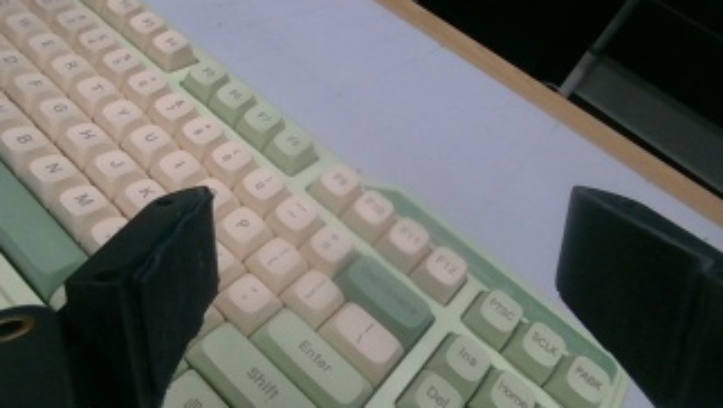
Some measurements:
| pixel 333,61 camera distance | 35.3 cm |
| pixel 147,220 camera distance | 8.1 cm |
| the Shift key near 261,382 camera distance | 14.8 cm |
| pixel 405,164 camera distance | 29.7 cm |
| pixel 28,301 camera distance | 14.9 cm |
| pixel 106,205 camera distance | 17.3 cm |
